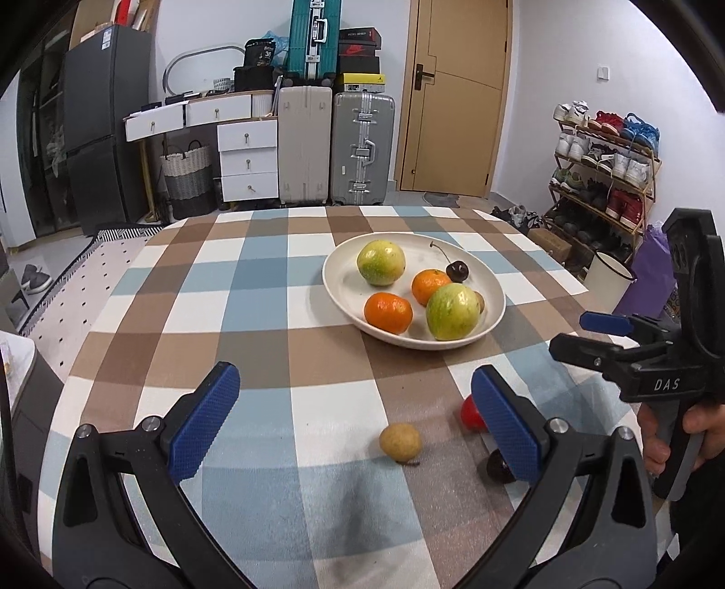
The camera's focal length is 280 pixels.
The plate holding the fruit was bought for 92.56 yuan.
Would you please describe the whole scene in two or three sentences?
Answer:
A table with a checked cover stands in a lived-in room, with a plate of fruit on it and a few more small round items nearby. Black gripper jaws with blue pads reach in from the front, and a hand holds another similar gripper on the right. Behind the table are suitcases, white drawers, a dark fridge, a door and a rack of shoes.
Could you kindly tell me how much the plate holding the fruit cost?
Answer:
92.56 yuan
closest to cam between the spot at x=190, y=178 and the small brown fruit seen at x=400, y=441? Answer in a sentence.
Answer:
The small brown fruit seen at x=400, y=441 is in front.
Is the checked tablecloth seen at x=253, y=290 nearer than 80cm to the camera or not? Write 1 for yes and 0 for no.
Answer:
1
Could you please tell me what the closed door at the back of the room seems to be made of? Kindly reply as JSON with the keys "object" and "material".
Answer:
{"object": "door", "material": "wood"}
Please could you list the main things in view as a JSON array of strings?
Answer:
["table with checked cover", "plate", "fruit", "black grippers with blue pads", "hand", "suitcases", "white drawers", "fridge", "woven basket", "door", "shoe rack", "shoes", "stacked boxes"]
